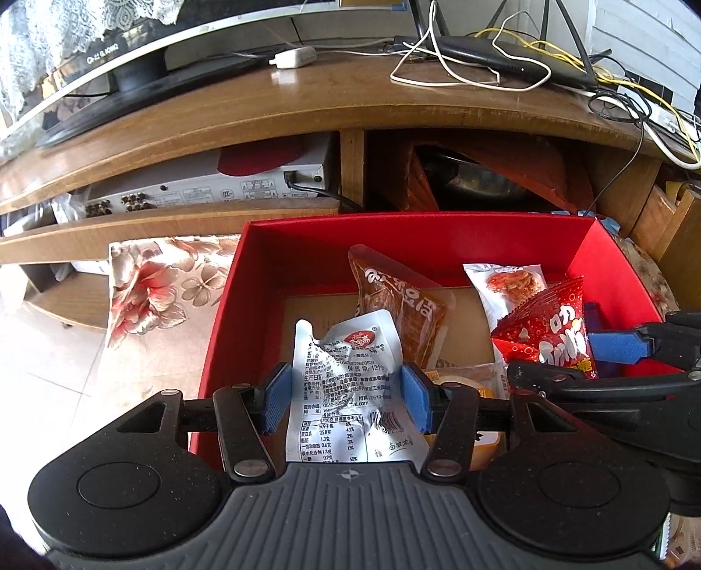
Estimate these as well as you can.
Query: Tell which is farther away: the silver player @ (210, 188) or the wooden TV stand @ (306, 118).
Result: The silver player is farther.
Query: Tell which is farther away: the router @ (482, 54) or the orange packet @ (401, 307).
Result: The router is farther.
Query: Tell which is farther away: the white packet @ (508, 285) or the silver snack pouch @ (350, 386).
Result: The white packet is farther.
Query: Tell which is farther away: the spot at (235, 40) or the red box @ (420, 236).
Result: The spot at (235, 40) is farther.
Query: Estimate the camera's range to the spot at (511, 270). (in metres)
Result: Depth: 0.227 metres.
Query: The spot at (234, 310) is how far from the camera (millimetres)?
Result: I'd say 177 millimetres.
